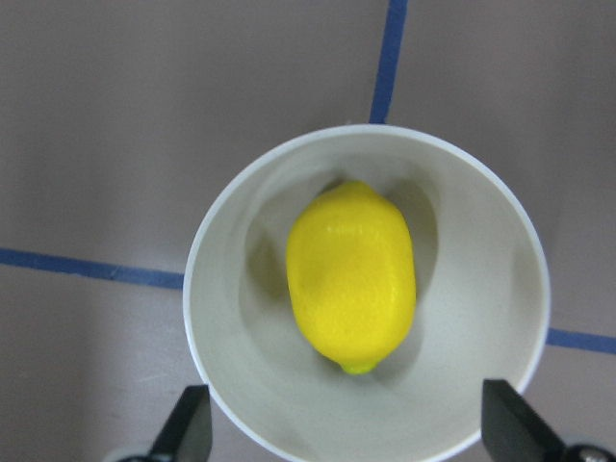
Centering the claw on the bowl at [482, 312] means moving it 71 mm to the right and 12 mm up.
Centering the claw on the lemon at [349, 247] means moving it 5 mm to the right and 46 mm up.
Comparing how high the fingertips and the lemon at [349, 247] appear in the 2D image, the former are lower.
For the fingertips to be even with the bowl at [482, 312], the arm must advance 58 mm.
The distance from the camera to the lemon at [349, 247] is 195 mm.
